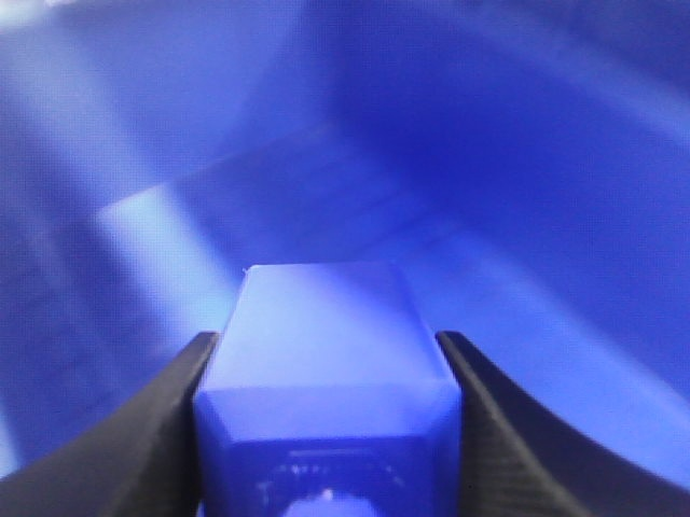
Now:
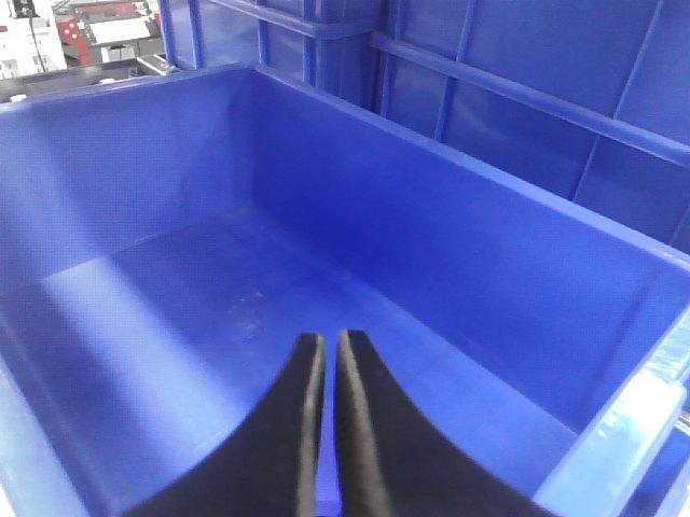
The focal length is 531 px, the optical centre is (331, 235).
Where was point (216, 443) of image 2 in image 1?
hidden
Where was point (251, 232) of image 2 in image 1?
[332, 158]
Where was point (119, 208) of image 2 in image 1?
[178, 133]
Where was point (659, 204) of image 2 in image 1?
out of view
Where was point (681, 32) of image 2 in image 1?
out of view
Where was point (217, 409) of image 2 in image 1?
hidden
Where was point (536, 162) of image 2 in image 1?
out of view
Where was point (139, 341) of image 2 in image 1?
[208, 303]
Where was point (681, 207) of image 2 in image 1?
out of view
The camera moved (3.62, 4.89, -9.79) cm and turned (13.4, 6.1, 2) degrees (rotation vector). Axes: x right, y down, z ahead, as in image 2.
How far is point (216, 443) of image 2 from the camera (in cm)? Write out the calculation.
In image 1: hidden, so can't triangulate
Depth ~ 36.9 cm
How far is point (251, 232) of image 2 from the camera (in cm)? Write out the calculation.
In image 1: (332, 158)
Lens distortion: small
Without the rotation = (332, 158) rotated by (-13.4, -6.1, -2) degrees = (275, 284)
Disparity in y = 284 - 232 = 52 px
Pixels from centre = 284 - 235 = 49 px
Depth = (focal length * move down - pixels from centre * move ahead) / disparity = (531 * 4.89 - 49 * (-9.79)) / 52 = (2596.59 - (-479.71)) / 52 = 3076.3 / 52 = 59.2 cm
